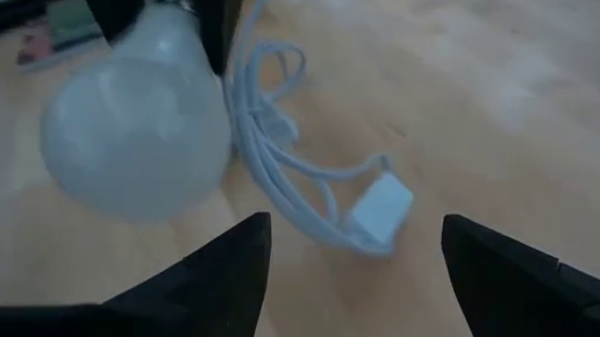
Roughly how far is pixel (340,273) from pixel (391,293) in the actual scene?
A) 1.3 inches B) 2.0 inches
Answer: A
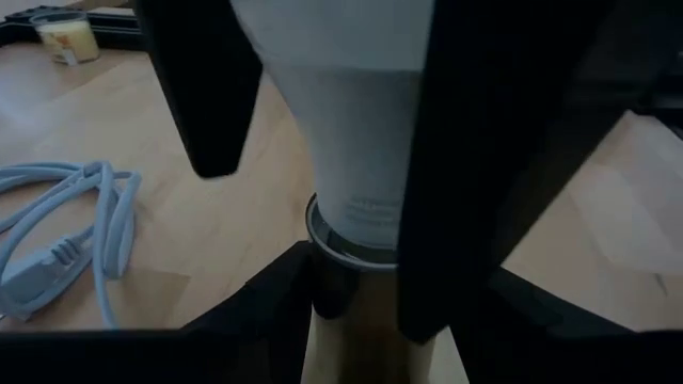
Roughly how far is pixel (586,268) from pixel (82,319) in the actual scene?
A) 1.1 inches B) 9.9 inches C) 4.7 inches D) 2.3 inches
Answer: B
